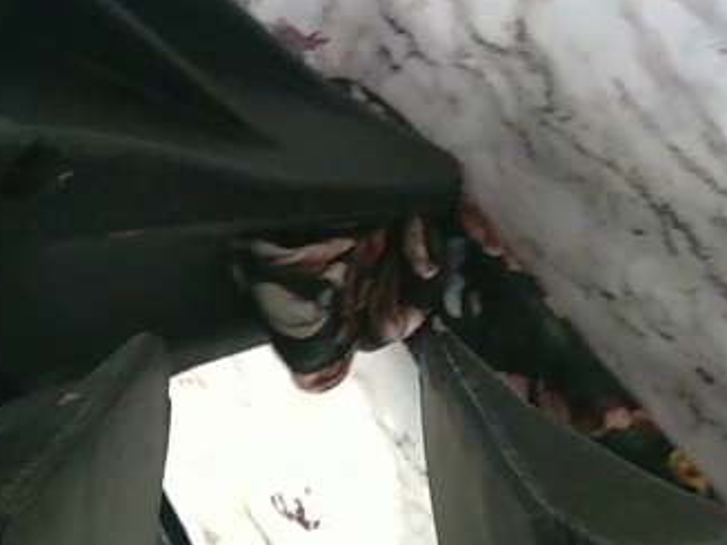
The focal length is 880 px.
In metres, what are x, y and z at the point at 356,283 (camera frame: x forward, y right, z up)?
(0.148, -0.001, -0.002)

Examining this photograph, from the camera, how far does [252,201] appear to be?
128 millimetres

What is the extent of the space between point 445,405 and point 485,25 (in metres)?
0.068

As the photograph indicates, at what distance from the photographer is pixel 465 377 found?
118mm

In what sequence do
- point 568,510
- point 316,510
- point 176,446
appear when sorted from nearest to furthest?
point 568,510
point 316,510
point 176,446

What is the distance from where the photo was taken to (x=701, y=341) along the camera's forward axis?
0.440 ft

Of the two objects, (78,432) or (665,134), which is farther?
(665,134)

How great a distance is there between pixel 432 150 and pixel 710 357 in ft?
0.189

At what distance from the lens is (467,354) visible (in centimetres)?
13.1

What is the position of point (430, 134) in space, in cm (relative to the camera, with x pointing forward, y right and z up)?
(16.6, 1.3, 2.6)

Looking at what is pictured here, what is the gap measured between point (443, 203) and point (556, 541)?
0.317ft

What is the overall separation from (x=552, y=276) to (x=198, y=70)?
0.070 m

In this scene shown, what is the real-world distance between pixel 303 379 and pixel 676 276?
68mm

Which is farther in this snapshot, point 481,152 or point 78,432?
point 481,152

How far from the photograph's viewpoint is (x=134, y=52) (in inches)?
5.08

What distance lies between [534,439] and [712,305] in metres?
0.049

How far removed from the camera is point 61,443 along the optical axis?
95 mm

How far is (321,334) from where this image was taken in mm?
148

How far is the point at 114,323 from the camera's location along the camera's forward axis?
153mm

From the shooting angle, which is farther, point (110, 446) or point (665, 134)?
point (665, 134)

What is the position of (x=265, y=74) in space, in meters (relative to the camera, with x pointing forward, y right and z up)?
(0.149, -0.017, 0.034)

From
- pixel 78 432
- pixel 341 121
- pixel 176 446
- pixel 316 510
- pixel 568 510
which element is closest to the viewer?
pixel 568 510

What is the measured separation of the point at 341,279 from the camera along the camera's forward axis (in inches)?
5.67
